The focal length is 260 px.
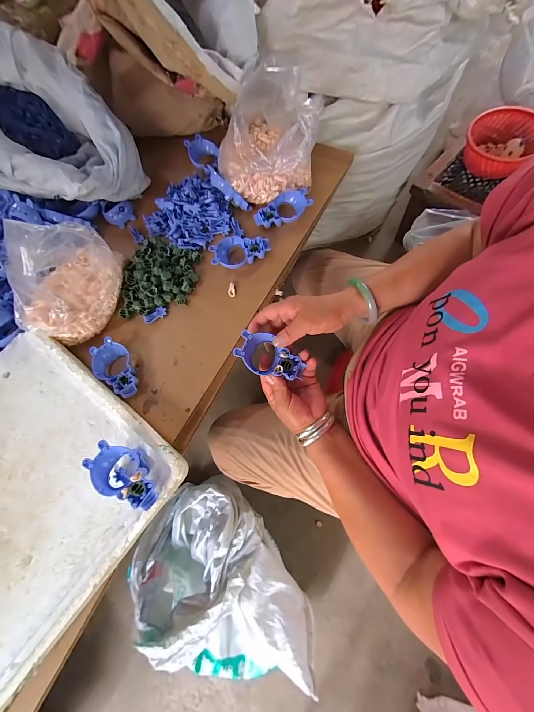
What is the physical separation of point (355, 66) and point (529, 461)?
66.2 centimetres

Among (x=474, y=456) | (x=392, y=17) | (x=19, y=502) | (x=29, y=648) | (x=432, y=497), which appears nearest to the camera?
(x=474, y=456)

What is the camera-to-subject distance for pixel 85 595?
318 millimetres

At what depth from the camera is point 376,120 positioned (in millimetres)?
565

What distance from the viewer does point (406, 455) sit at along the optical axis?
225 millimetres

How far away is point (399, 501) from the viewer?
29.1 cm

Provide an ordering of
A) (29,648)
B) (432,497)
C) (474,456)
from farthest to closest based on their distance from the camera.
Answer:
(29,648) > (432,497) > (474,456)

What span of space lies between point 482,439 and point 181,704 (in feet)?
3.298

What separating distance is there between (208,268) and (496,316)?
0.423 m

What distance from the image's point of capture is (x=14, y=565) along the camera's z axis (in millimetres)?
347

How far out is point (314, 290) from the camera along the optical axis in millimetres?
542

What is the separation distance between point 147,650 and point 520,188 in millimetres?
887

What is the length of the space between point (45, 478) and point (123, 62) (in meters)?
0.719

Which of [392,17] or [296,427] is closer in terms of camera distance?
[296,427]

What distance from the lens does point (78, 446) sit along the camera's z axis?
1.275 ft

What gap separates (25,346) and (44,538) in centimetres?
29.4

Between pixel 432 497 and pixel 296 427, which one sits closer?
pixel 432 497

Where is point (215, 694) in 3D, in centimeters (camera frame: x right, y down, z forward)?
(-12.5, 82.7, 64.3)

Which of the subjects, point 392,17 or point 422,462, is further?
point 392,17

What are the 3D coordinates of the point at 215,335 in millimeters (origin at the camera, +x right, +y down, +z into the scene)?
(-85, -34, 440)

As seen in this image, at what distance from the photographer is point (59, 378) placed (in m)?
0.419

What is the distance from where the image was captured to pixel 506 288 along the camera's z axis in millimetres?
185

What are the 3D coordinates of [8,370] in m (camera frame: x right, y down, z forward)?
(-0.424, 0.024, 0.432)
